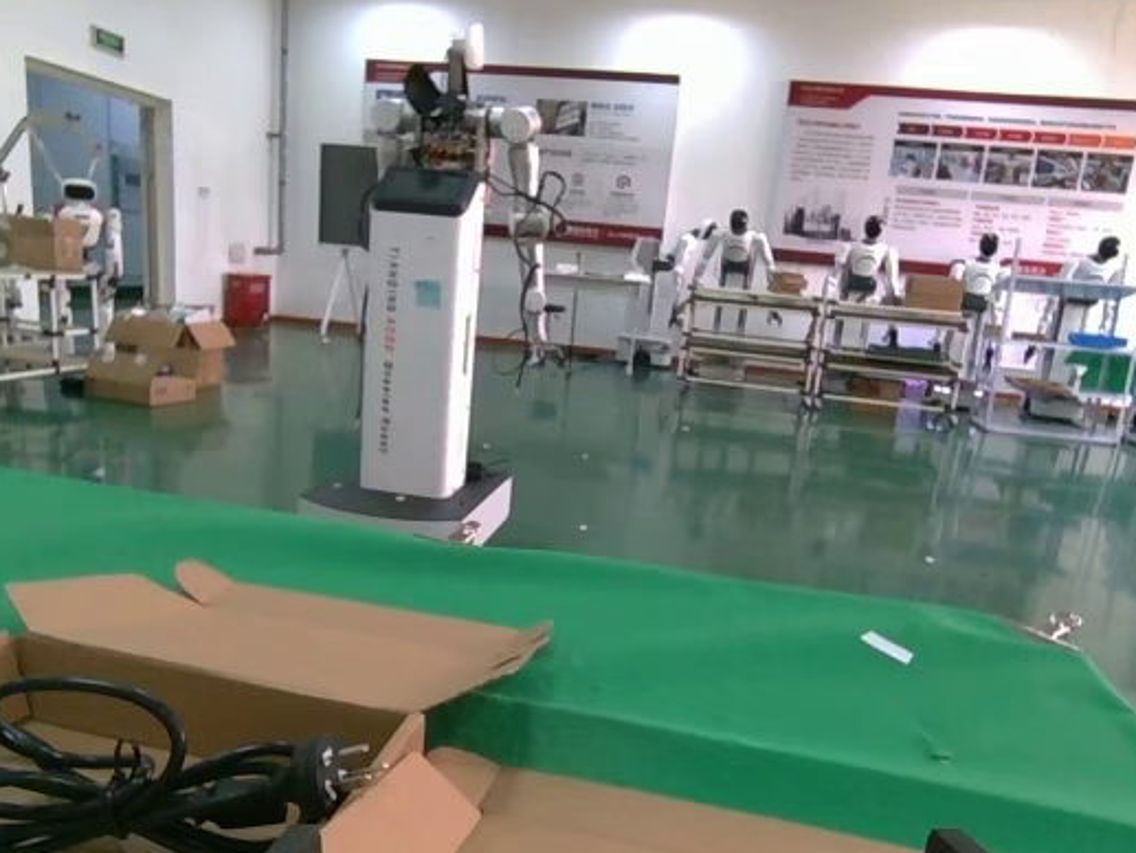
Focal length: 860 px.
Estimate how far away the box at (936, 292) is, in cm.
536.4
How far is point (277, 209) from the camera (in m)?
6.985
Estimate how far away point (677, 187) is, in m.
6.354
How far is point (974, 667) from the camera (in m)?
0.638
